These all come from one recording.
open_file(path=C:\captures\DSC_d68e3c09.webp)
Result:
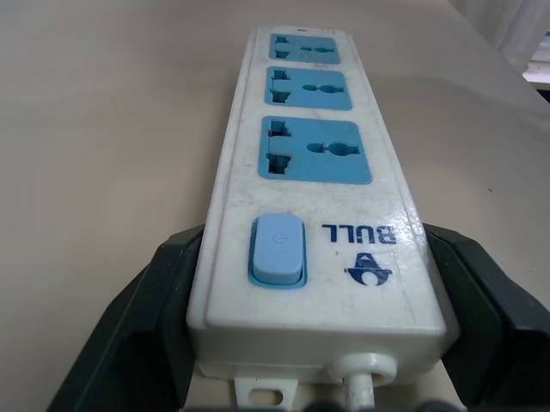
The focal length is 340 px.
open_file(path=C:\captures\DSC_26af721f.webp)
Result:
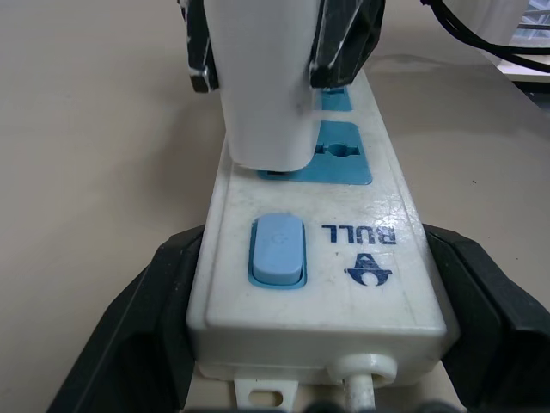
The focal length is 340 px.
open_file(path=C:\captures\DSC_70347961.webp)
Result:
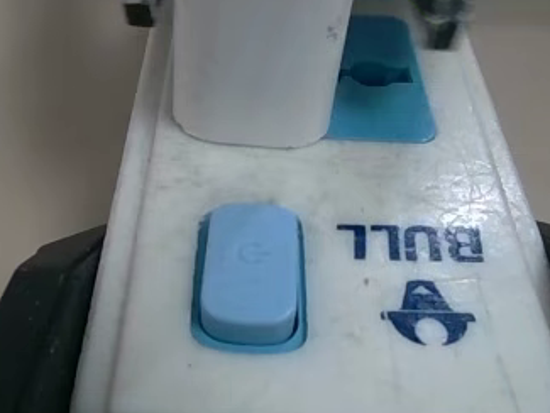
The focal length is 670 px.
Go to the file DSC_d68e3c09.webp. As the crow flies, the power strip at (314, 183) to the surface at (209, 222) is 1.2 in.
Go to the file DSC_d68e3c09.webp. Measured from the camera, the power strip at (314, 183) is 3.8 in away.
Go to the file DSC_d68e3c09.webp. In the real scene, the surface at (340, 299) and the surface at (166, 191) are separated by 3.6 in, point to point.
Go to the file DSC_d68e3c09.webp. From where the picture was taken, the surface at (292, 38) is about 7.1 in away.
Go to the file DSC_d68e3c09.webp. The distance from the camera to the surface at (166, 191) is 5.4 in.
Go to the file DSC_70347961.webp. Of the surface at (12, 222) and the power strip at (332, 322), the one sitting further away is the surface at (12, 222).
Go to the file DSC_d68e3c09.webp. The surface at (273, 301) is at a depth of 2.7 in.
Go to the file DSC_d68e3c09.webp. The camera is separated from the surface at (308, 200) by 3.6 in.
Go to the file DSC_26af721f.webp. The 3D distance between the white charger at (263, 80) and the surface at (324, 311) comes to 2.0 in.
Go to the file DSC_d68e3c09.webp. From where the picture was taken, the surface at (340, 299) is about 2.8 in away.
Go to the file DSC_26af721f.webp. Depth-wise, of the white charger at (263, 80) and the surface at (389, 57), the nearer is the white charger at (263, 80).
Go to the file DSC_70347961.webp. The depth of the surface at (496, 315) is 3.2 in.
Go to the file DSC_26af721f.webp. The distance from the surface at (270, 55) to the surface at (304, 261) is 1.8 in.
